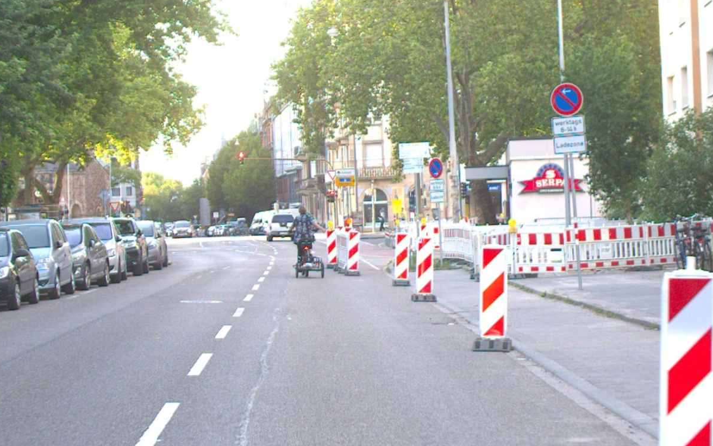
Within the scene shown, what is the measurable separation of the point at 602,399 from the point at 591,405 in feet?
2.22

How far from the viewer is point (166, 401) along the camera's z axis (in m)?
17.1

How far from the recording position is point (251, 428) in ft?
49.2

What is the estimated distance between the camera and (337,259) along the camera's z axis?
5167 cm

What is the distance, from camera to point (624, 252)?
1800 inches

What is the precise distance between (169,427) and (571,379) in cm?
564

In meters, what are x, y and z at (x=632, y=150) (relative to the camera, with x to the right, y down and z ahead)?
(8.14, -2.13, 60.30)

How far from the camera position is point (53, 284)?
38.5m

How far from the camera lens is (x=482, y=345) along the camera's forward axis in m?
24.4

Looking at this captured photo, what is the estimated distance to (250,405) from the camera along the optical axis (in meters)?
16.7

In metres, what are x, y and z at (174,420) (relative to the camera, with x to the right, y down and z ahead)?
(-1.37, 1.48, 15.36)

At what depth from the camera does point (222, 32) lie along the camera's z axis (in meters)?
61.8

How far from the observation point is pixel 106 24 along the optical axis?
6253cm

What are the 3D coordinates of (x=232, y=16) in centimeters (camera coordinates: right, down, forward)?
(-376, -622, 6181)
